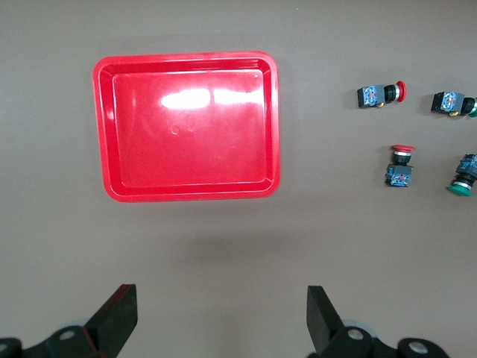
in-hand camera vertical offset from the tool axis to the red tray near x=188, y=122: up: 14.1 cm
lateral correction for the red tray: left
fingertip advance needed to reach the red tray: 40.2 cm
